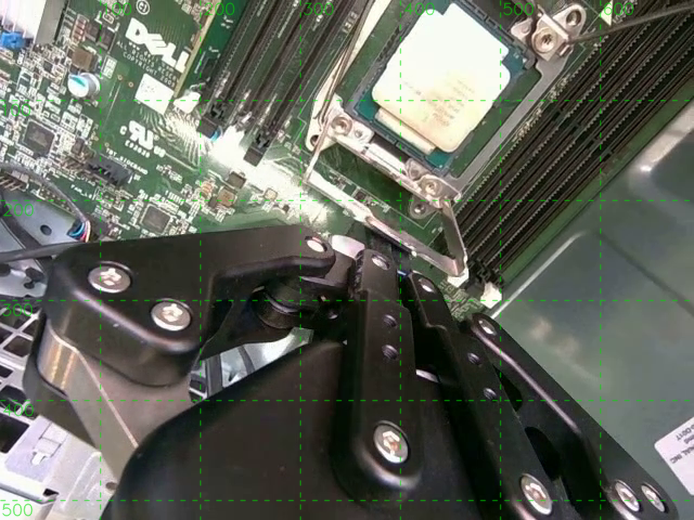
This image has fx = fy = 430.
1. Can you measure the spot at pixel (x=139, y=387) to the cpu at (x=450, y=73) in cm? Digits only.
15.4
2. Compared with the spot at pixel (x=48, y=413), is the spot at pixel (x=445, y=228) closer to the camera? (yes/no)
no
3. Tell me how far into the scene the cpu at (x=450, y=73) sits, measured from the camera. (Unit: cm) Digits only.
16.6
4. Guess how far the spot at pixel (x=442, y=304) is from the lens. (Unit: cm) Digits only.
12.5
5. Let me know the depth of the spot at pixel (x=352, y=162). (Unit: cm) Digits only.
19.1
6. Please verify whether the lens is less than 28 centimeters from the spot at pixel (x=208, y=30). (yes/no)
yes
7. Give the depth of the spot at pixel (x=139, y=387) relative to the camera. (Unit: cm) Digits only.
6.7
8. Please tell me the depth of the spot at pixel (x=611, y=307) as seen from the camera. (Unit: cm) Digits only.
16.2
